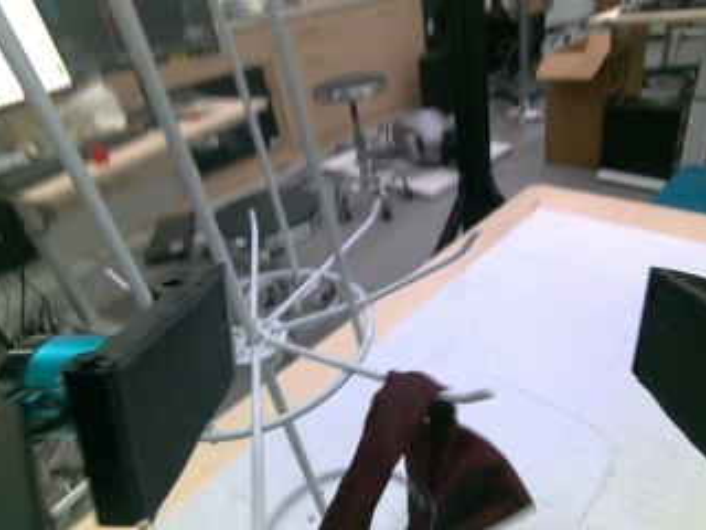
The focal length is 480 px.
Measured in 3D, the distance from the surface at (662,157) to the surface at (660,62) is 2.18 m.
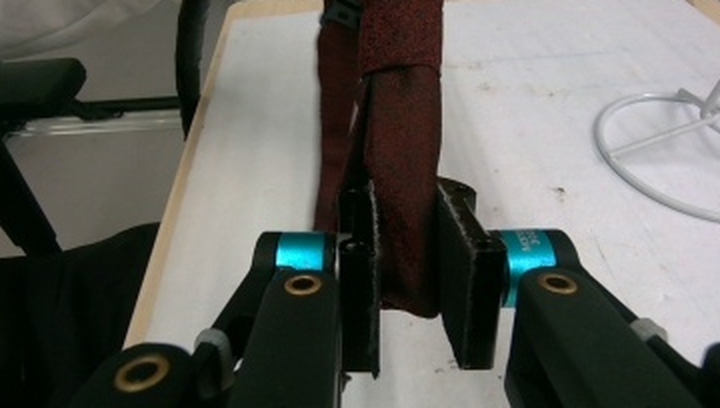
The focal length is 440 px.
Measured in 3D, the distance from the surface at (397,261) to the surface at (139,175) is 1.36 m.
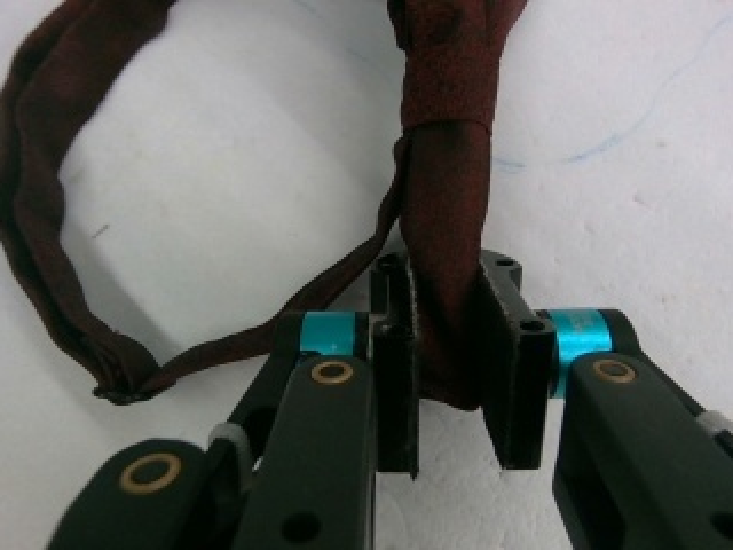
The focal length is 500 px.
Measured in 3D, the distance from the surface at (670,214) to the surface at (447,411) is 0.07 m.
